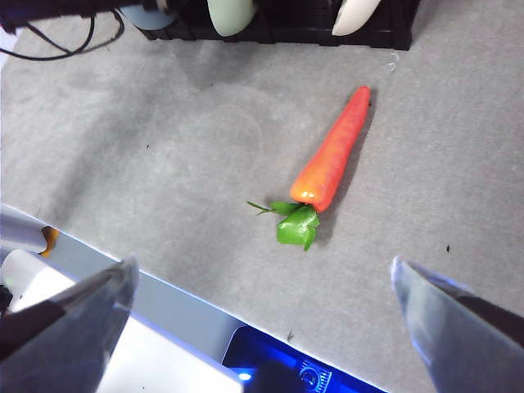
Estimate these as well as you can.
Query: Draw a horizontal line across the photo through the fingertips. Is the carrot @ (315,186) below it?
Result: No.
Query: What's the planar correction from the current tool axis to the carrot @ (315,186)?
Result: Right by 1.8 inches / down by 1.8 inches.
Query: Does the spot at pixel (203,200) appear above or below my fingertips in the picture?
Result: Above.
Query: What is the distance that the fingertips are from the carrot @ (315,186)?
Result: ~8.7 inches.
